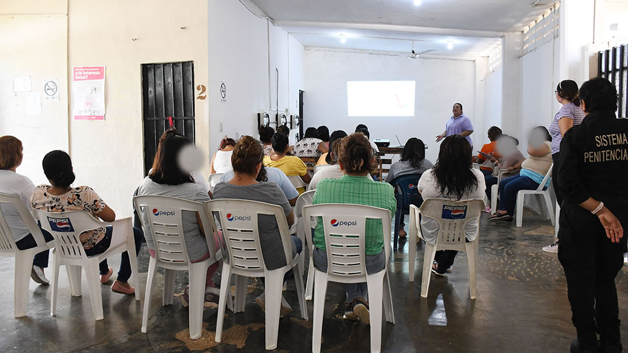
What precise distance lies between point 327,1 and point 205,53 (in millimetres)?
2227

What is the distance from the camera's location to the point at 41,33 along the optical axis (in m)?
5.88

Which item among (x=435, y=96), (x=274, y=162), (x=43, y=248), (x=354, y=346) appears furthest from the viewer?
(x=435, y=96)

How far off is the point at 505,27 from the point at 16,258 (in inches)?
309

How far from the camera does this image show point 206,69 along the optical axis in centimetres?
548

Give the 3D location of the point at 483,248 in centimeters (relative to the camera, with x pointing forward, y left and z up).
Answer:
(443, -160, -68)

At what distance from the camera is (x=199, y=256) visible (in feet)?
8.87

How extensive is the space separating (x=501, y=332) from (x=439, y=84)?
9716 millimetres

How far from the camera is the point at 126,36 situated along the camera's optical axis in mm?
5746

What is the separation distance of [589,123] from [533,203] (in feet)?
15.1

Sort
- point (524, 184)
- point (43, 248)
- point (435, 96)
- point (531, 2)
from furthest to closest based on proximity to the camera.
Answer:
point (435, 96) > point (531, 2) > point (524, 184) > point (43, 248)

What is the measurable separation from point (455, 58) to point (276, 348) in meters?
10.6

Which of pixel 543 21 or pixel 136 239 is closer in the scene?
pixel 136 239

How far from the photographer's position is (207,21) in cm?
546

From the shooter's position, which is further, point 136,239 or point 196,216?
point 136,239

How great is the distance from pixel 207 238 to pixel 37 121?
454 cm

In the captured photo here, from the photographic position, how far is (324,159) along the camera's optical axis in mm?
4504

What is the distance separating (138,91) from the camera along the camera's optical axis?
227 inches

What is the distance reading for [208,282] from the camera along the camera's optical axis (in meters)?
3.05

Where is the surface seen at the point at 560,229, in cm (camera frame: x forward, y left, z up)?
(238, -125, -27)

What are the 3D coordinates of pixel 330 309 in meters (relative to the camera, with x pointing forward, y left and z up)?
(3.00, -0.11, -0.85)

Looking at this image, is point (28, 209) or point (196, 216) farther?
point (28, 209)

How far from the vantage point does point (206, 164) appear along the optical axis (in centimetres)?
567
